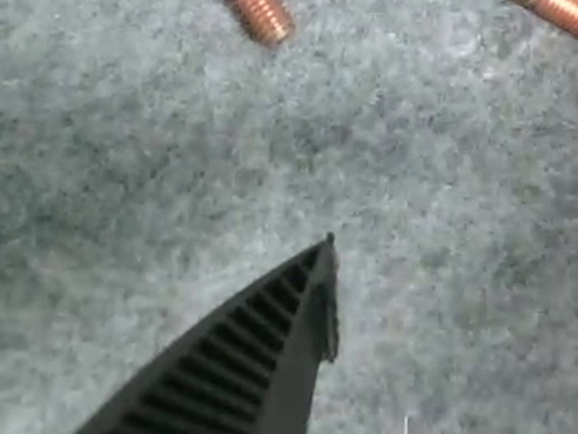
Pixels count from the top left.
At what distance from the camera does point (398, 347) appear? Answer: Somewhere near 16.7 centimeters.
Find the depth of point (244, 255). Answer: 16.3 centimeters from the camera.
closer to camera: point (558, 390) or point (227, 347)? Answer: It's point (227, 347).
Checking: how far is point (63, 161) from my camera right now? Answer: Depth: 15.9 centimeters.
